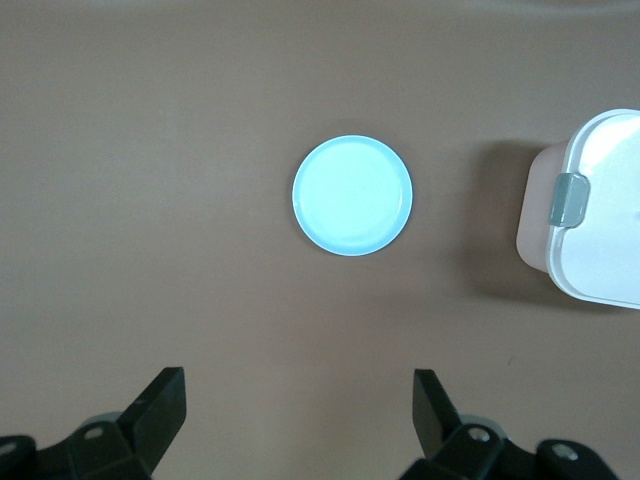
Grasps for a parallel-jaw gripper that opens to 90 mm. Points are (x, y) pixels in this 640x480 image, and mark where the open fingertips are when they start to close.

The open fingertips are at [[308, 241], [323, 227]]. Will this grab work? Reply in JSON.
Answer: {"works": true}

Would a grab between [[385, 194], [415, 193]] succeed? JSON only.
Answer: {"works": true}

